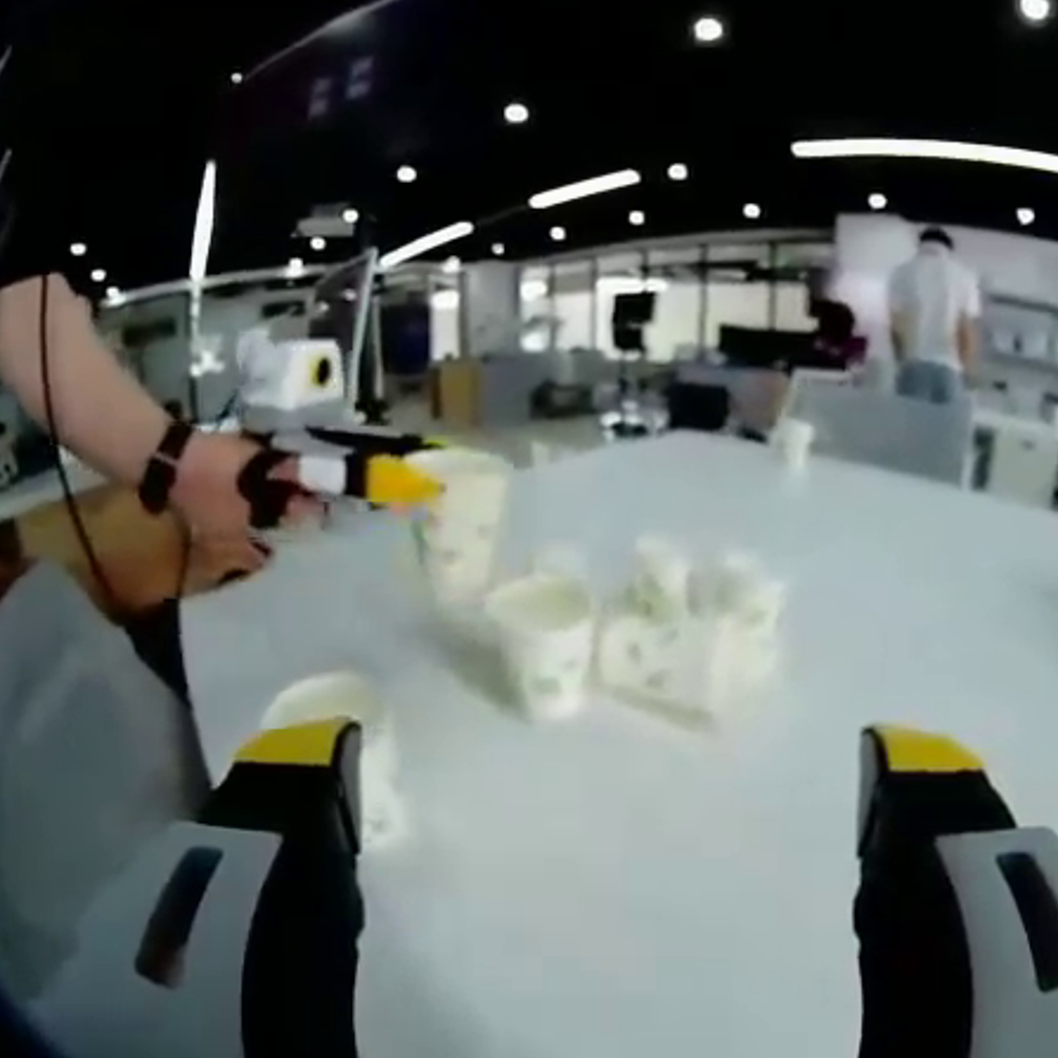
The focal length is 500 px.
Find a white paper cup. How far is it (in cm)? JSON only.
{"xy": [455, 526], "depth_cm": 30.5}
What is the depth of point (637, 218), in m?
5.34
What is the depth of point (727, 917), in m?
0.18
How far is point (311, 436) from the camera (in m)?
0.31
